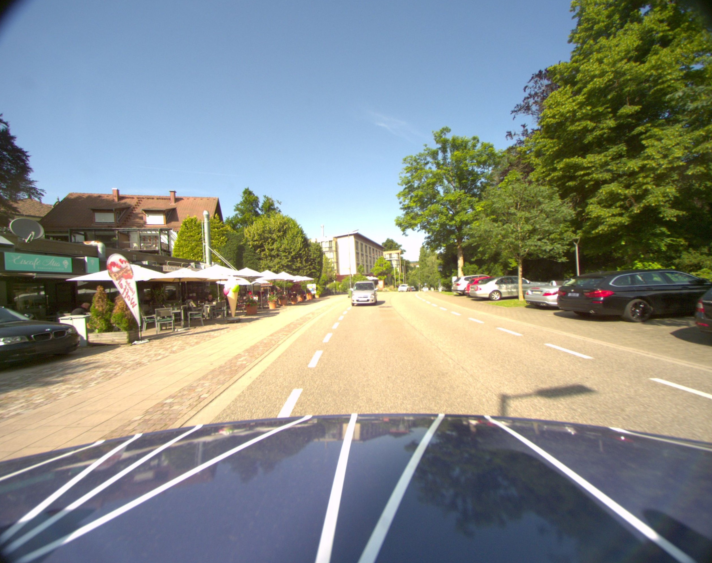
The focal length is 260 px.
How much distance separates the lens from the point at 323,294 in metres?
32.7

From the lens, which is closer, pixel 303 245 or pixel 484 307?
pixel 484 307

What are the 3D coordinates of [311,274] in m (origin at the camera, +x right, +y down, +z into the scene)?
(-5.54, -0.86, 31.86)

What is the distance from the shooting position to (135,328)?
25.4 ft

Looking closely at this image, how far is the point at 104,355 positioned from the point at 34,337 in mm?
1577

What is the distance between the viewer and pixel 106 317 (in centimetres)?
763

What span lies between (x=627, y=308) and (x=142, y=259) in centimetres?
2515

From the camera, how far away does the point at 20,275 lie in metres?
9.06

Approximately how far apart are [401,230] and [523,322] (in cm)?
2369

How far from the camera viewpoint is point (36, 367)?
239 inches

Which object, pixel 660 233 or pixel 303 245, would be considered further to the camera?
pixel 303 245

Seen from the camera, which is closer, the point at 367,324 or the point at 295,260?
the point at 367,324

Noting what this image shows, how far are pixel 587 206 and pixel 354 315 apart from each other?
19455 millimetres

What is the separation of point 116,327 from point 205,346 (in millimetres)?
2510

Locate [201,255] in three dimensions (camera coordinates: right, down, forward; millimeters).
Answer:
(-16614, -2782, 27559)

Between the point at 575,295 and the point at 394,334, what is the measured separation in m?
5.82

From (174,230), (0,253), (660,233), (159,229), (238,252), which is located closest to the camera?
(0,253)

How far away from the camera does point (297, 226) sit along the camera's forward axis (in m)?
32.7

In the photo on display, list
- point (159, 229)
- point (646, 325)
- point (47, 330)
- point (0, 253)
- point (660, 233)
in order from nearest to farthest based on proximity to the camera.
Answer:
point (47, 330)
point (646, 325)
point (0, 253)
point (660, 233)
point (159, 229)

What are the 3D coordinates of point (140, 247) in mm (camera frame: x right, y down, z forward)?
(-25369, -3983, 30216)

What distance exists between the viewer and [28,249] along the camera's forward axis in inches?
464

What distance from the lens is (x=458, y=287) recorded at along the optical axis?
2087 centimetres

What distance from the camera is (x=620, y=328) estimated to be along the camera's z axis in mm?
7432
